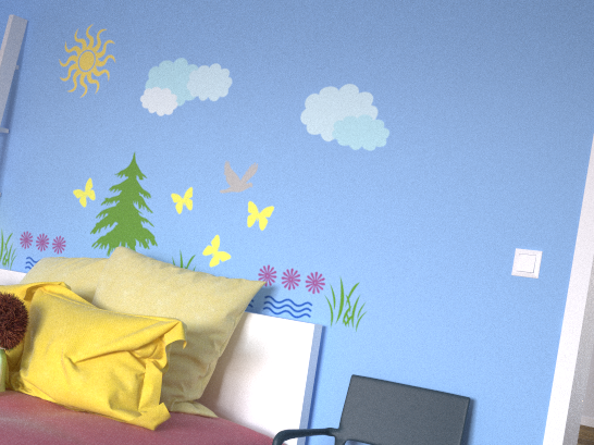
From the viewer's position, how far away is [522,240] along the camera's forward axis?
2.87 metres

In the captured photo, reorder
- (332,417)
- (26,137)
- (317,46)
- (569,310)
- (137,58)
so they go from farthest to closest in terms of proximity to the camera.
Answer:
(26,137)
(137,58)
(317,46)
(332,417)
(569,310)

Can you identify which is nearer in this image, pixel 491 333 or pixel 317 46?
pixel 491 333

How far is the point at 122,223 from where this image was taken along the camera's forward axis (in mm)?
3703

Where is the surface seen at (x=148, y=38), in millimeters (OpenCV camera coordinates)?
(-568, -696, 3742)

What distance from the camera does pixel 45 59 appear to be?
159 inches

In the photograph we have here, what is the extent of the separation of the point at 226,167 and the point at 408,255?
791 millimetres

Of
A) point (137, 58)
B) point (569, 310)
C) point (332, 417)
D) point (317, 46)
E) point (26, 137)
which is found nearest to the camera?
point (569, 310)

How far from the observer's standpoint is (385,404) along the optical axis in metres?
2.95

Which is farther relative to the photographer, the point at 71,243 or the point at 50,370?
the point at 71,243

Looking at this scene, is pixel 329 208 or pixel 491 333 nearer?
pixel 491 333

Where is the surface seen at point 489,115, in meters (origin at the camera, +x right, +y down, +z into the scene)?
(0.58, -0.32, 2.98)

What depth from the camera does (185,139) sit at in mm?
3587

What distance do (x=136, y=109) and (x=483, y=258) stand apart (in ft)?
5.00

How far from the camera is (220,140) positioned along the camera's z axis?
3.50 meters

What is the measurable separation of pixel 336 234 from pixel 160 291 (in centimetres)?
61

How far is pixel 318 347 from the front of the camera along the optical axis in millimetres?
3137

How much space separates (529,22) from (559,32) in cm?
10

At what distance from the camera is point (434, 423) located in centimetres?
287

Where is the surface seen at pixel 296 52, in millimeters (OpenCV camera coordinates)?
(-4, -575, 3375)

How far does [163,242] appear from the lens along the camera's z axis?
358 centimetres

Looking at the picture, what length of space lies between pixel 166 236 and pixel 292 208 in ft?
1.80

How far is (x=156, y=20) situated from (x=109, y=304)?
118 cm
